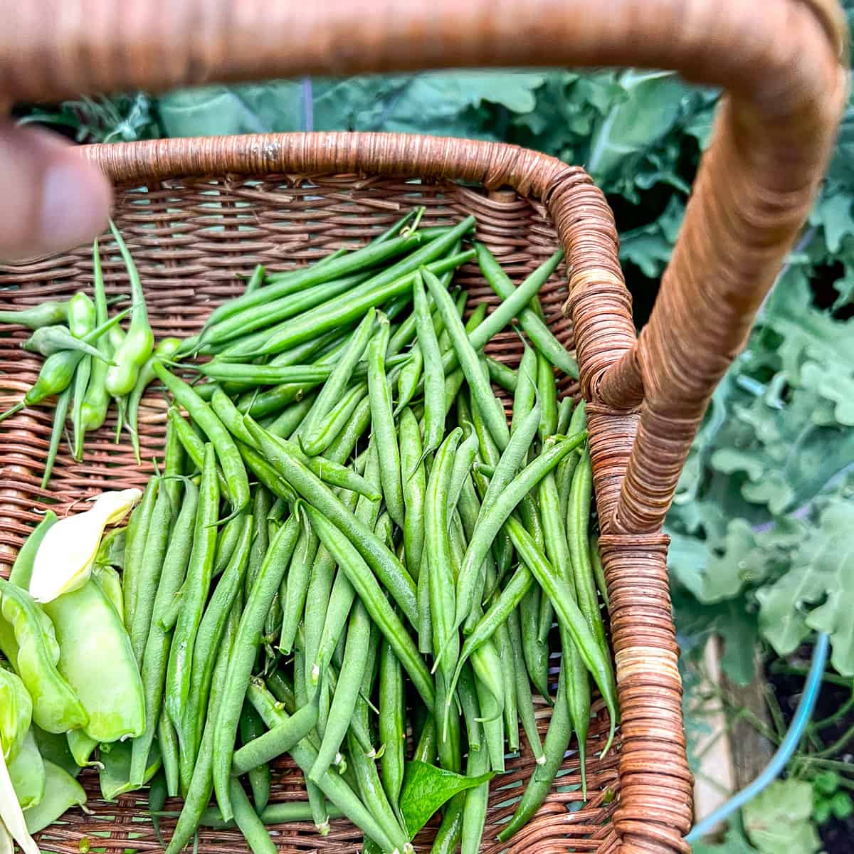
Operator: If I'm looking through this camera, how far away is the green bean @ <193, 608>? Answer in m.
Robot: ~0.434m
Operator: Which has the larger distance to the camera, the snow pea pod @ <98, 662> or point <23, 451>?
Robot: point <23, 451>
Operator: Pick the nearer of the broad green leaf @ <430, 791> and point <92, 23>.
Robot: point <92, 23>
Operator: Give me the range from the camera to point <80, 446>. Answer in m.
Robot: ~0.521m
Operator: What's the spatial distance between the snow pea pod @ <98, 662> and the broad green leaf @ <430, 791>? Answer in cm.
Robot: ~13.2cm
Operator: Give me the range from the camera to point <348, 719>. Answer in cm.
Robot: ~41.0cm
